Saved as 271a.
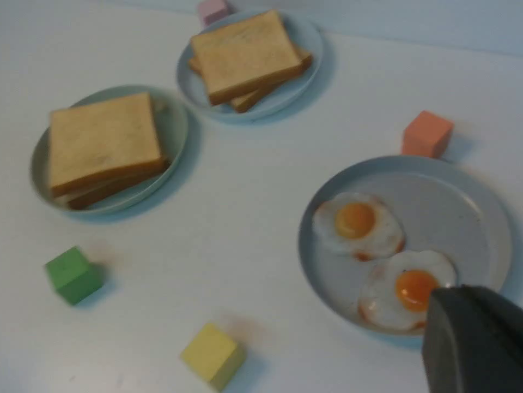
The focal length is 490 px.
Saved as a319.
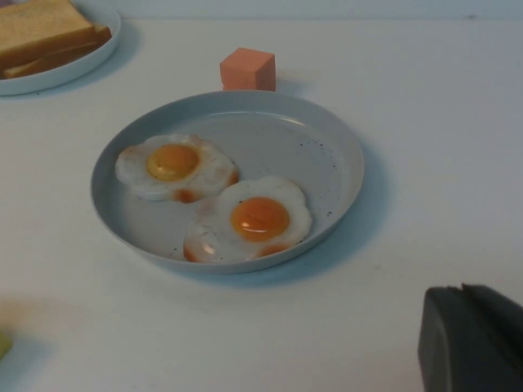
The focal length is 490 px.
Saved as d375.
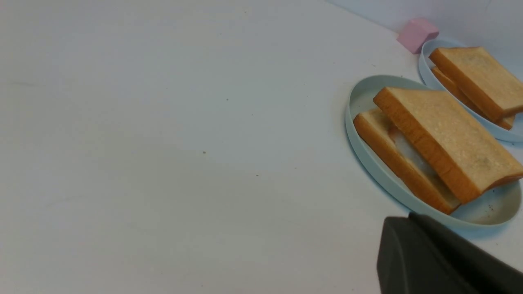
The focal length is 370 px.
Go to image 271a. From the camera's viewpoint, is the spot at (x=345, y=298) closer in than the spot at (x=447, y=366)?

No.

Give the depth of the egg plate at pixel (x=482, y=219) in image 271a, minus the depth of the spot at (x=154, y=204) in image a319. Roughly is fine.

11 cm.

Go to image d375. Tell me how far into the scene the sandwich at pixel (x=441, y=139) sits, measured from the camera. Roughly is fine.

30 cm.

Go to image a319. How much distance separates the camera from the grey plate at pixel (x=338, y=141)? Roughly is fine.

36 cm.

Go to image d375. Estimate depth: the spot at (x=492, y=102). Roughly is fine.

41 cm.

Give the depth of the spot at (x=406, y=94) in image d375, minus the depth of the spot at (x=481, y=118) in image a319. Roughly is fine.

-7 cm.

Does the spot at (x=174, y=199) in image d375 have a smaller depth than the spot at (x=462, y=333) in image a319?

No.

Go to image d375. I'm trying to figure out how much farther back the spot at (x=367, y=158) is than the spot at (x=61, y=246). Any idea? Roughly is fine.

12 cm.

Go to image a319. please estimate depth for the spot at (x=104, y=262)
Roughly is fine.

30 cm.

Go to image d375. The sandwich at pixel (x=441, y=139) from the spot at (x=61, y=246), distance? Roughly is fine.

27 cm.

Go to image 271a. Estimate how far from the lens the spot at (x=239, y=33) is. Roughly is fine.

62 cm.

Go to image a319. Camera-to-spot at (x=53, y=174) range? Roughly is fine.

37 cm.

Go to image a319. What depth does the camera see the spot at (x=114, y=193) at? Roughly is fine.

34 cm.

